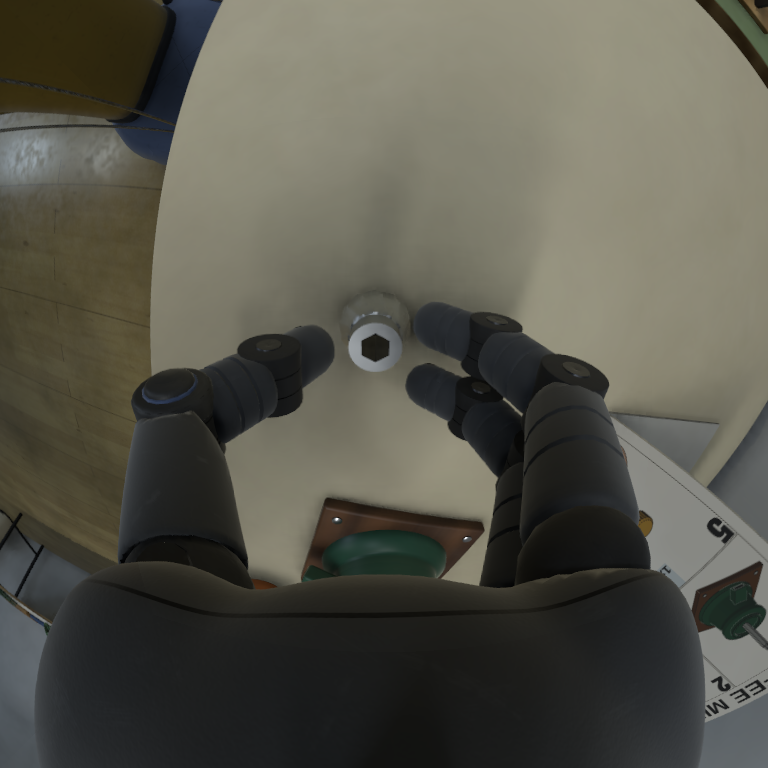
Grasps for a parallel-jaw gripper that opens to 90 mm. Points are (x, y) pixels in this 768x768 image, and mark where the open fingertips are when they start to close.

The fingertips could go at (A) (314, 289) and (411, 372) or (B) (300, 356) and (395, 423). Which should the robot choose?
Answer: A

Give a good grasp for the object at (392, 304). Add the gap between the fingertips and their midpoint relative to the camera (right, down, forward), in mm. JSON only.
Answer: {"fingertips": [[320, 323], [429, 322]], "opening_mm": 57, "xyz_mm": [-5, -32, 173]}

